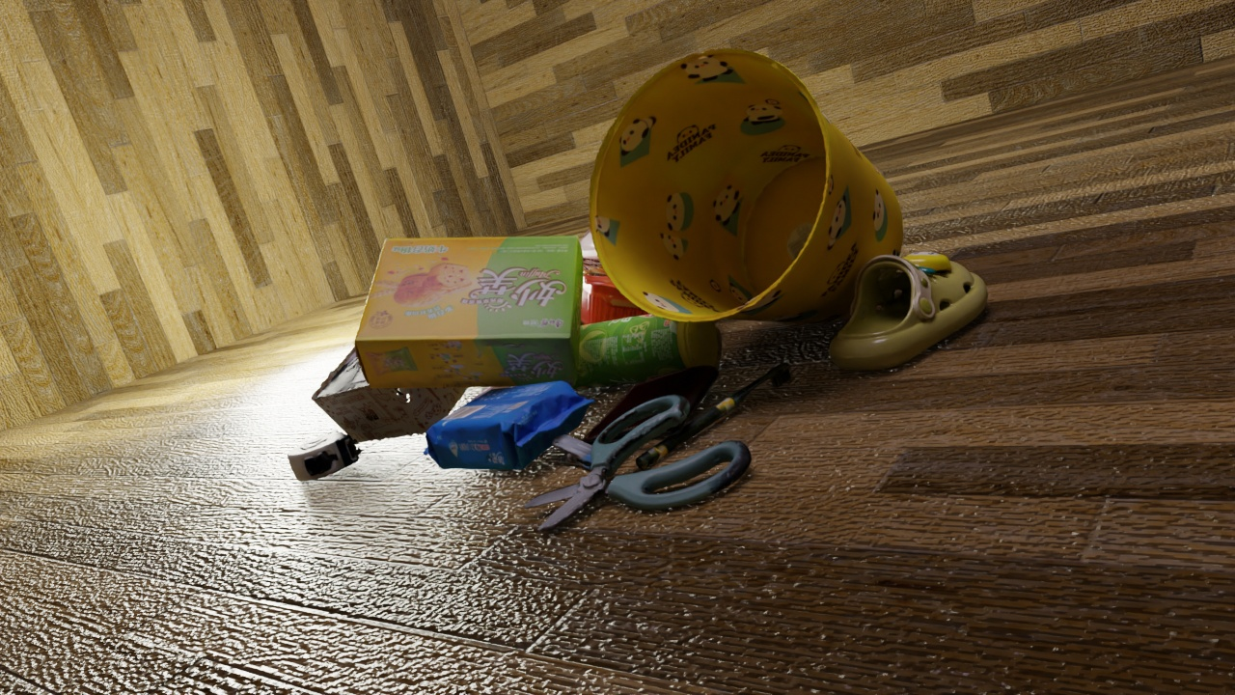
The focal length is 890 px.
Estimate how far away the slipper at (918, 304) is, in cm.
77.9
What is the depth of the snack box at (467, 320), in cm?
89.2
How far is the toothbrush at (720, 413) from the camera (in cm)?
73.1
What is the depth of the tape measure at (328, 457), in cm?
95.1
